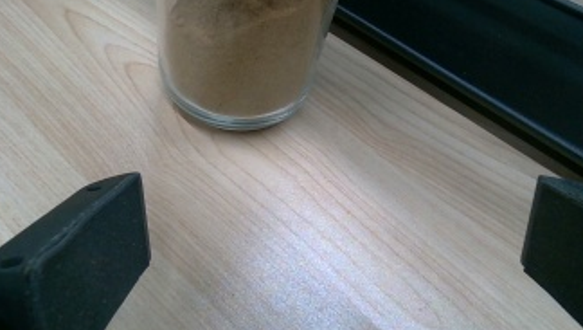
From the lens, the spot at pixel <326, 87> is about 20.4 centimetres away.
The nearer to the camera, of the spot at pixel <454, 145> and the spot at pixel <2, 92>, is the spot at pixel <2, 92>.
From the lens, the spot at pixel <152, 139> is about 15.5 centimetres away.
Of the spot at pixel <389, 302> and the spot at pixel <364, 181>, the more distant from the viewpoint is the spot at pixel <364, 181>.
